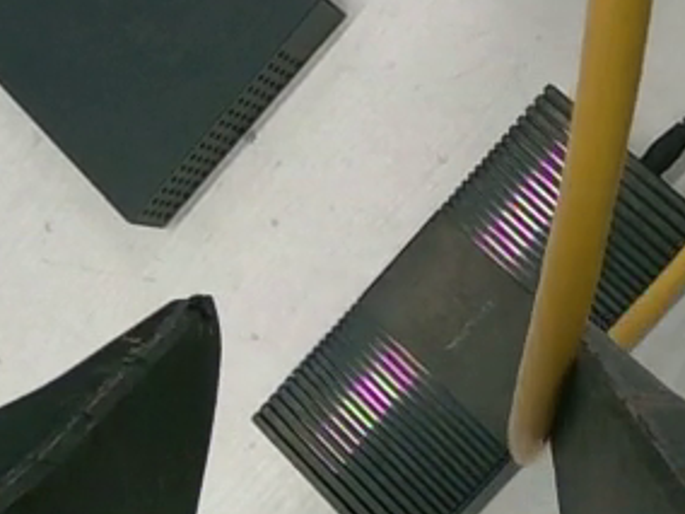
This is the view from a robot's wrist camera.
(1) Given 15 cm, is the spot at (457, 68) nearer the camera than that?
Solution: no
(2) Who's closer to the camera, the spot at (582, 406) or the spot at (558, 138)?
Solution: spot at (582, 406)
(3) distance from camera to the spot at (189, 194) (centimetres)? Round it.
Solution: 37
